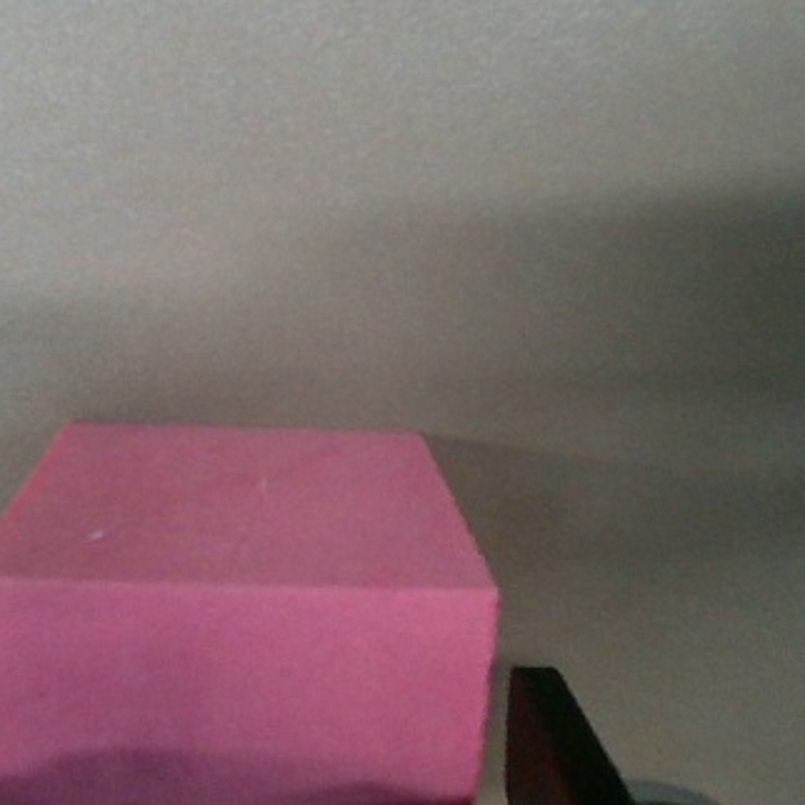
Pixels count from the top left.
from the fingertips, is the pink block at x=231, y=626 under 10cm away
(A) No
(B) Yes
(B) Yes
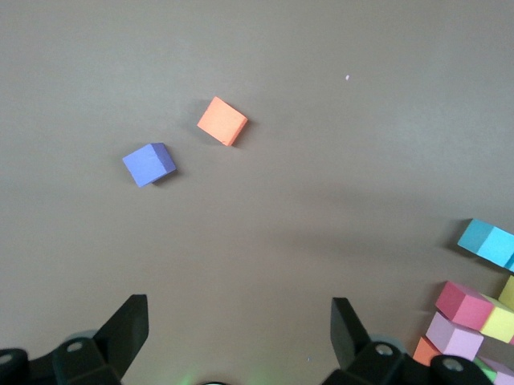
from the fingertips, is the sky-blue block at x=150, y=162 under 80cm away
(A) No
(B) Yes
(B) Yes
